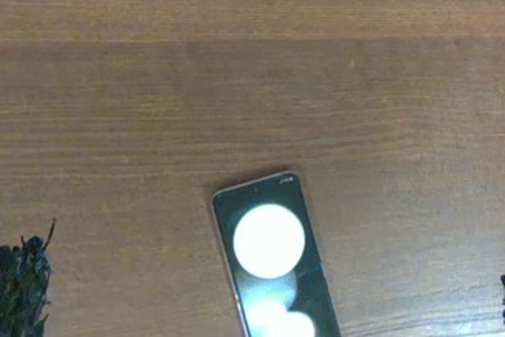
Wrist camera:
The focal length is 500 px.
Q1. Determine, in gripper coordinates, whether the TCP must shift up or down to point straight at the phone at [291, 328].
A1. down

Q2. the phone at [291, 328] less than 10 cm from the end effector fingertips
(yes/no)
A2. no

